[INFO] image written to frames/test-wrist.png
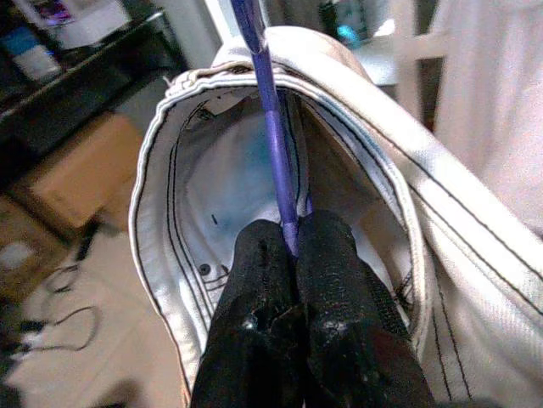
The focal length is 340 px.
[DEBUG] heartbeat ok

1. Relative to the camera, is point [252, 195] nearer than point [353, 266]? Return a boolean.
false
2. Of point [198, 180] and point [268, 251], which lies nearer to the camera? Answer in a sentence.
Point [268, 251] sits closer.
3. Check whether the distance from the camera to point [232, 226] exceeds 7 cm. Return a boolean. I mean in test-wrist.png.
true
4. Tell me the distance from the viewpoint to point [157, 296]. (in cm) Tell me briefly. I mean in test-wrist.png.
13.9 cm from the camera.
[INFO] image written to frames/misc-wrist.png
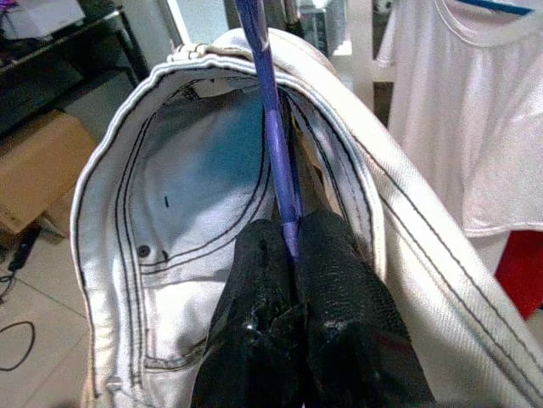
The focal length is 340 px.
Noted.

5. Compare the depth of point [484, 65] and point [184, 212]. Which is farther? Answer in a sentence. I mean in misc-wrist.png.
I think point [484, 65].
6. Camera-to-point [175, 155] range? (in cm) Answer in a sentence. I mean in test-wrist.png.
I'd say 12.7 cm.
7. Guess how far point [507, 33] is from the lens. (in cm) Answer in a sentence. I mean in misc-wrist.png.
I'd say 37.1 cm.
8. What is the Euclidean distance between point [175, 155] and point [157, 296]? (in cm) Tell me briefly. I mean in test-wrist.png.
Somewhere around 5.7 cm.
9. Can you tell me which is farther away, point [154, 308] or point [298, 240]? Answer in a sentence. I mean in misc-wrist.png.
Point [154, 308] sits farther back.
